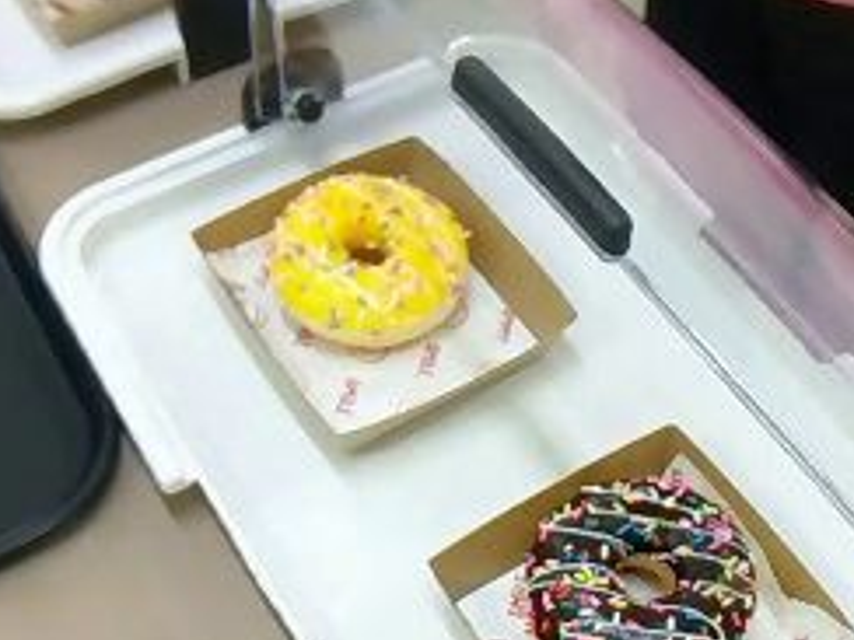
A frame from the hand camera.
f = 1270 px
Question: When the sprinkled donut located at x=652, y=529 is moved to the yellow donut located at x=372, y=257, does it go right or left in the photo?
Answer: Left.

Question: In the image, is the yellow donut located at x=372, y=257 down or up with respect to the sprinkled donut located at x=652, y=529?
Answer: Up.

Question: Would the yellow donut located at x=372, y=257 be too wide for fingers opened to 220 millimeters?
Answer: No.

